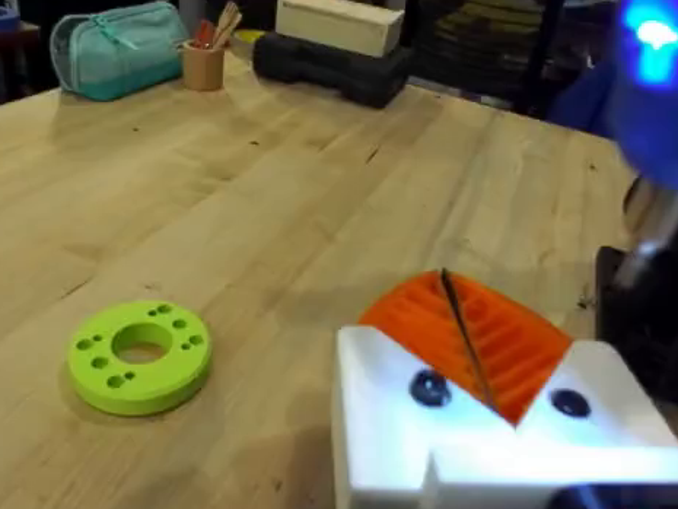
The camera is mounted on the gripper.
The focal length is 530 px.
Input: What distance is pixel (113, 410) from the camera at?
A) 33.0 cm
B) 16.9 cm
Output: A) 33.0 cm
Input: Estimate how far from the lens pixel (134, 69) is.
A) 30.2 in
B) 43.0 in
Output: A) 30.2 in
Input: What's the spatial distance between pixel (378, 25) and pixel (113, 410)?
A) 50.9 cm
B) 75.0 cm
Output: B) 75.0 cm
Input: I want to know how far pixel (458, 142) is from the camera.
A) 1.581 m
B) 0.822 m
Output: B) 0.822 m
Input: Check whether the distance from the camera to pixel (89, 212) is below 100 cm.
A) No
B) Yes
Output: B) Yes
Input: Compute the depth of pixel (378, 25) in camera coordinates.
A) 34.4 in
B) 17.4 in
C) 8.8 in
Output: A) 34.4 in
